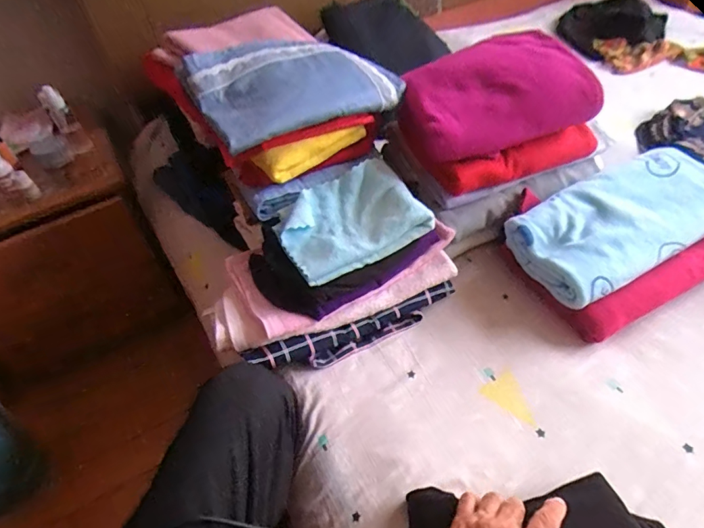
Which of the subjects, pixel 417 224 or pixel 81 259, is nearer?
pixel 417 224

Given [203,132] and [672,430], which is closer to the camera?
[672,430]

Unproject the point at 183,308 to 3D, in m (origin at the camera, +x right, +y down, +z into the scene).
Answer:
(-0.393, 0.103, 1.084)

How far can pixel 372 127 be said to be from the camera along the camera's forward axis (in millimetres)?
732

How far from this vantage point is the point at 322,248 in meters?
0.643

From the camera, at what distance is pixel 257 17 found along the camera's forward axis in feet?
3.043

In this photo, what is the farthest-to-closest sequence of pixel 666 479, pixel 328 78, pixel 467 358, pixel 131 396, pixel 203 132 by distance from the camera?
pixel 131 396 > pixel 203 132 > pixel 328 78 > pixel 467 358 > pixel 666 479

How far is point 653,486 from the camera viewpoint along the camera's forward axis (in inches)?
19.82

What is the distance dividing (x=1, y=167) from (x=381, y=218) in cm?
74.2

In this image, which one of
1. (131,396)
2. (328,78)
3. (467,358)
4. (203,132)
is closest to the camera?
(467,358)

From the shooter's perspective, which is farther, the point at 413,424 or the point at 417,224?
the point at 417,224

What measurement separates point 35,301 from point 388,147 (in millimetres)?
769

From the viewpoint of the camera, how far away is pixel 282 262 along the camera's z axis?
0.648 meters

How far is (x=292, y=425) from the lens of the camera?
1.818ft

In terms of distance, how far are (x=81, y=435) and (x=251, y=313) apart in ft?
2.452

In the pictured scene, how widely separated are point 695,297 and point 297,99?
0.646m

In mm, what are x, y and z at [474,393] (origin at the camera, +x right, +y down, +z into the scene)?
(163, 172, 605)

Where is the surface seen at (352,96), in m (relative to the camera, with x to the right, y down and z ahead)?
(0.000, -0.244, 0.667)

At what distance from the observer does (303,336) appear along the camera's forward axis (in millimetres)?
635

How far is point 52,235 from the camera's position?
872mm

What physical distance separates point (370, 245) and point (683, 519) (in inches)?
18.40

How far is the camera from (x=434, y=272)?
683 millimetres

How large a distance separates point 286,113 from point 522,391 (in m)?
0.499
